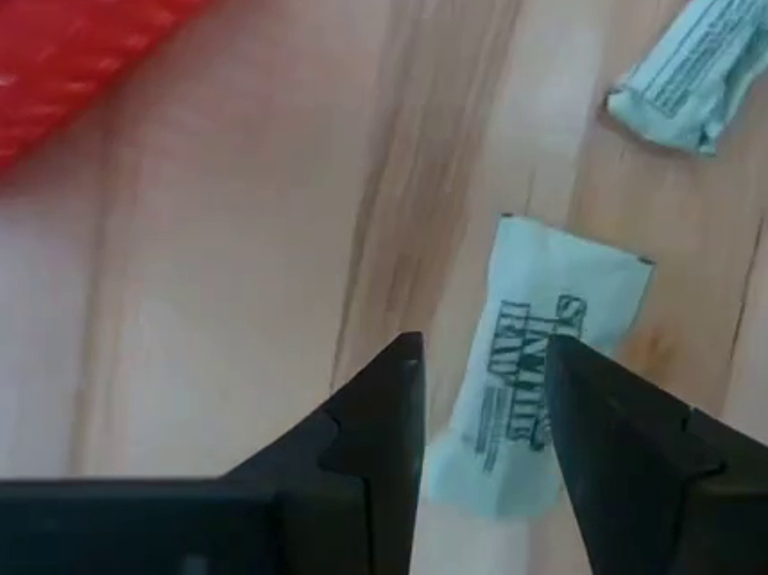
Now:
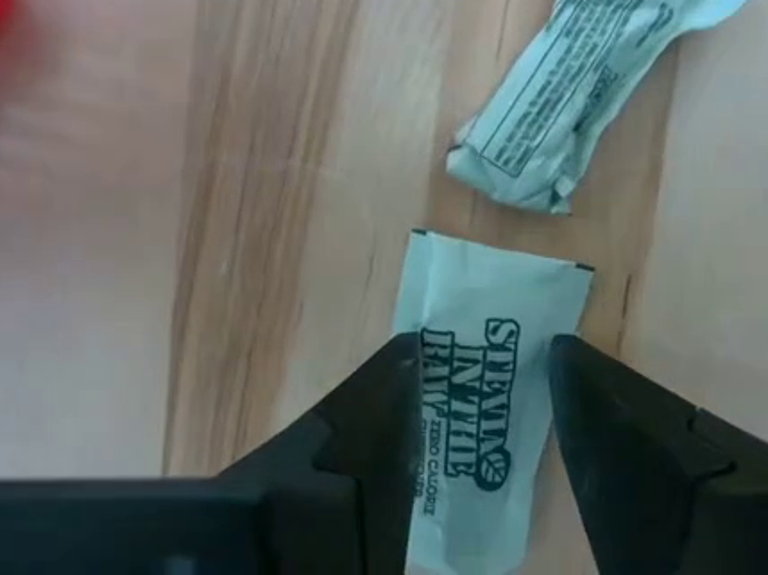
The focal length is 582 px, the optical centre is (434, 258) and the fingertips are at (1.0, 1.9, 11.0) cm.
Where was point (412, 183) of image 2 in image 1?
[570, 129]
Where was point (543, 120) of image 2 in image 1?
[700, 67]
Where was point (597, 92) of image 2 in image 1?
[750, 44]
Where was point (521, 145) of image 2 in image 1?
[679, 89]
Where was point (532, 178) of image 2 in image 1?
[686, 119]
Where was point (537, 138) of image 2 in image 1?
[695, 82]
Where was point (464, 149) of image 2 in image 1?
[625, 92]
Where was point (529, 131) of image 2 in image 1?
[687, 76]
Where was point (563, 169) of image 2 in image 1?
[712, 113]
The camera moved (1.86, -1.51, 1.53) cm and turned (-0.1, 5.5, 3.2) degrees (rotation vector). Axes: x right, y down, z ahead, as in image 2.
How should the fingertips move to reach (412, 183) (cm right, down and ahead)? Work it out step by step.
Match in image 1: (570, 129)
Lens distortion: small
Without the rotation = (570, 129) rotated by (0.1, -5.5, -3.2) degrees = (505, 124)
Shift in x = 505 - 412 = 93 px
Pixels from centre = 505 - 434 = 71 px
Depth = (focal length * move right - pixels from centre * move ahead) / shift = (582 * 1.86 - 71 * 1.53) / 93 = (1082.52 - 108.63) / 93 = 973.89 / 93 = 10.5 cm
Right of the camera = (x - centre x) * depth / focal length = (412 - 434) * 10.5 / 582 = -0.4 cm
Down from the camera = (y - centre y) * depth / focal length = (183 - 258) * 10.5 / 582 = -1.4 cm
Offset = (right, down, depth) - fingertips = (-0.4, -1.4, 10.5) - (1.0, 1.9, 11.0) = (-1.4, -3.3, -0.5) cm
If I closed now, would that point be between the fingertips? no
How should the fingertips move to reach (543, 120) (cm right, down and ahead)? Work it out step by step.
Match in image 1: (700, 67)
Lens distortion: small
Without the rotation = (700, 67) rotated by (0.1, -5.5, -3.2) degrees = (625, 60)
Shift in x = 625 - 543 = 82 px
Pixels from centre = 625 - 434 = 191 px
Depth = (focal length * move right - pixels from centre * move ahead) / shift = (582 * 1.86 - 191 * 1.53) / 82 = (1082.52 - 292.23) / 82 = 790.29 / 82 = 9.6 cm
Right of the camera = (x - centre x) * depth / focal length = (543 - 434) * 9.6 / 582 = 1.8 cm
Down from the camera = (y - centre y) * depth / focal length = (120 - 258) * 9.6 / 582 = -2.3 cm
Offset = (right, down, depth) - fingertips = (1.8, -2.3, 9.6) - (1.0, 1.9, 11.0) = (0.8, -4.2, -1.4) cm
If I closed now, would that point be between the fingertips? no
